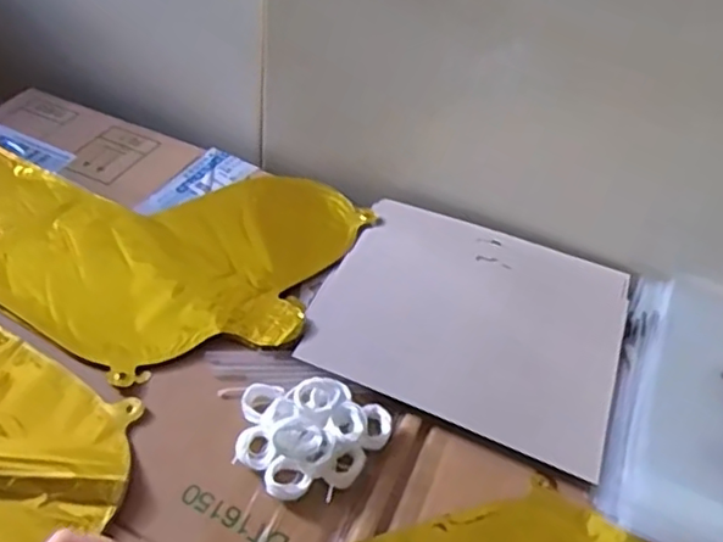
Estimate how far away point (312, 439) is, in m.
0.415
